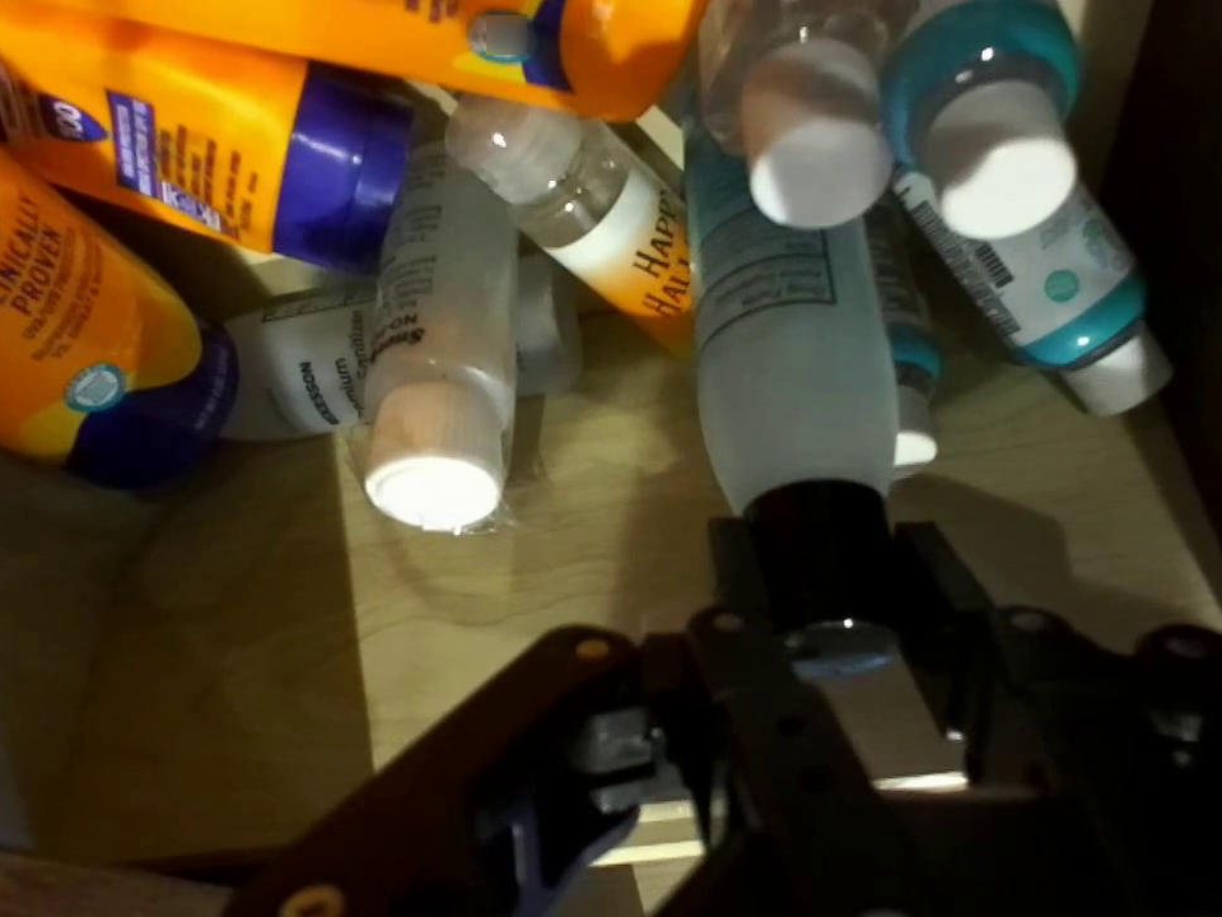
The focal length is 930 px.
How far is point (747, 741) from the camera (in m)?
0.09
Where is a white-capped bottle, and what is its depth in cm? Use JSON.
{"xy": [439, 369], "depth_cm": 20.2}
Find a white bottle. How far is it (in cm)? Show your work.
Location: (796, 376)
Edge pixels: (696, 317), (881, 307)
Size in pixels = sqrt((881 - 696)^2 + (317 - 307)^2) = 185 px
Real size ≈ 3.5 cm
Distance = focal length * real size / size in pixels = 930 * 3.5 / 185 = 17.6 cm
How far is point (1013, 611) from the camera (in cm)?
12.8
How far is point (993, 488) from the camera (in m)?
0.24
